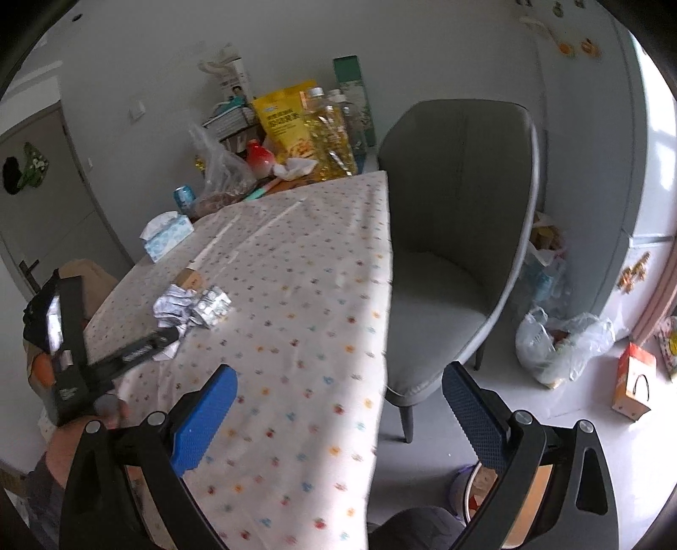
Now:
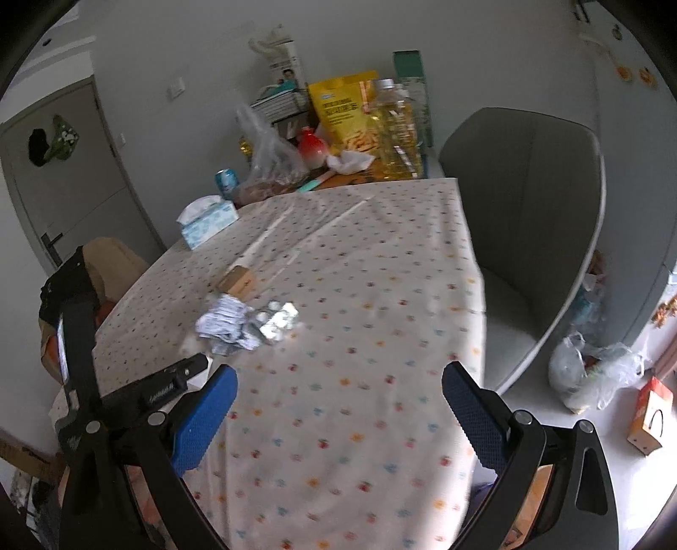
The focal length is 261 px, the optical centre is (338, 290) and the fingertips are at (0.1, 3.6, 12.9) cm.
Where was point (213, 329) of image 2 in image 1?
[167, 310]
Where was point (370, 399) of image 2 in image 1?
[278, 360]
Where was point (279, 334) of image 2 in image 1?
[215, 319]
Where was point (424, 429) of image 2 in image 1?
[320, 382]
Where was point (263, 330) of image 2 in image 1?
[204, 317]
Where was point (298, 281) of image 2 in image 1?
[234, 275]
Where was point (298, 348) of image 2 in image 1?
[228, 327]
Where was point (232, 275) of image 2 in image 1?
[182, 274]
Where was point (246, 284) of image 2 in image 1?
[193, 283]
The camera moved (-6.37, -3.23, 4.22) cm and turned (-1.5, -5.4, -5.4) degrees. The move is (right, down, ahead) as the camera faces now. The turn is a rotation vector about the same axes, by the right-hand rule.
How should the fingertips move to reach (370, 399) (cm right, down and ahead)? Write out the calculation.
Match in image 1: (278, 360)
Lens distortion: too large to triangulate
Estimated depth ≈ 19.1 cm
Right of the camera ≈ 2.5 cm
Down from the camera ≈ 8.6 cm
Offset = (right, down, depth) - fingertips = (2.5, 8.6, 19.1) - (0.1, 3.6, 12.9) = (2.4, 5.0, 6.2) cm
Between the fingers? no
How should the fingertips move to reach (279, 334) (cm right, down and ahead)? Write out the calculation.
Match in image 1: (215, 319)
Lens distortion: too large to triangulate
Estimated depth ≈ 25.7 cm
Right of the camera ≈ -6.0 cm
Down from the camera ≈ 4.5 cm
Offset = (right, down, depth) - fingertips = (-6.0, 4.5, 25.7) - (0.1, 3.6, 12.9) = (-6.1, 0.9, 12.8) cm
Between the fingers? no
